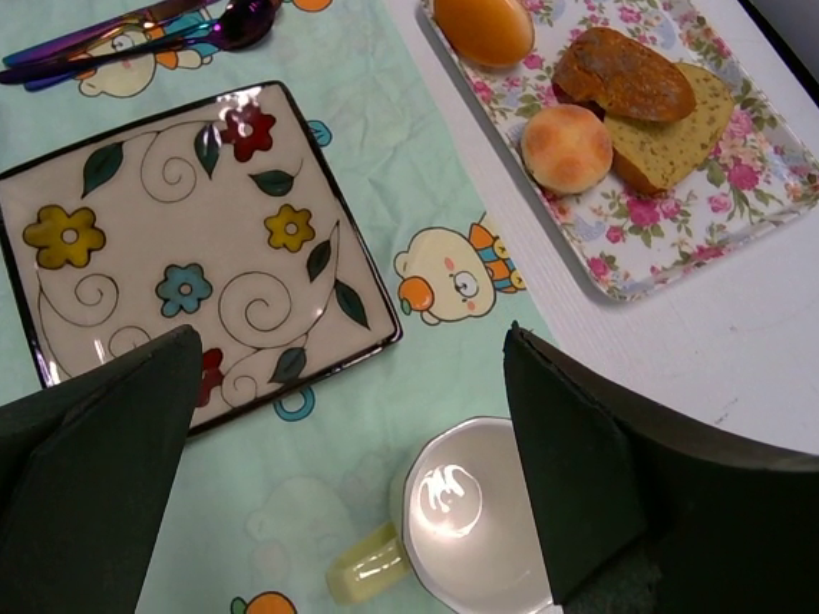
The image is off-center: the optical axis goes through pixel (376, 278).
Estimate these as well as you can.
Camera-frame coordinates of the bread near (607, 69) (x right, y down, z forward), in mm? 167, -151, 403
